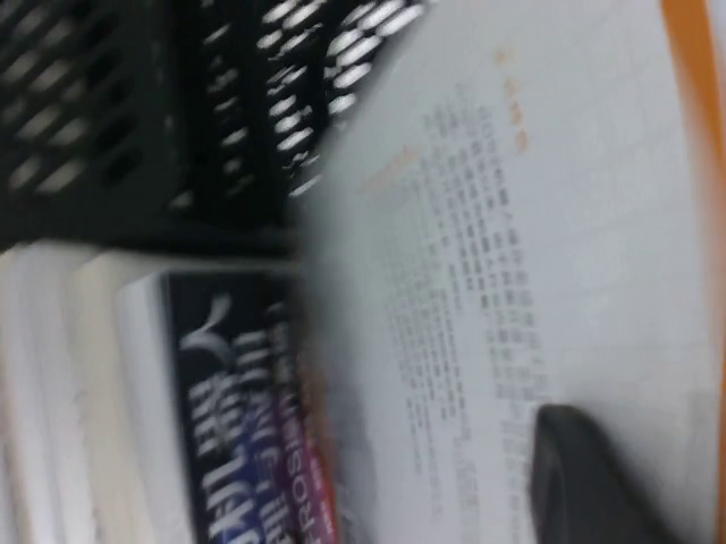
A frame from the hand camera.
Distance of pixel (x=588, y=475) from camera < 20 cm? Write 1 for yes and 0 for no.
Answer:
1
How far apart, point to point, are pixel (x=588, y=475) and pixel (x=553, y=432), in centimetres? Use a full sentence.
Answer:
The distance from pixel (x=588, y=475) to pixel (x=553, y=432) is 1.4 cm.
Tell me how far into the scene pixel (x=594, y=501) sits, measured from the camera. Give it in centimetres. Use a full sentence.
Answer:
From the viewpoint of this photo, pixel (x=594, y=501) is 8.1 cm away.
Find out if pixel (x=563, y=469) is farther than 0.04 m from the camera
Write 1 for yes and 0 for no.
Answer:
1
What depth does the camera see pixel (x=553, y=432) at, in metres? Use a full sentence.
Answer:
From the lens, pixel (x=553, y=432) is about 0.101 m away.
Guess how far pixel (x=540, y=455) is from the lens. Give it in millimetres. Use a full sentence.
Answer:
Pixel (x=540, y=455) is at a depth of 107 mm.
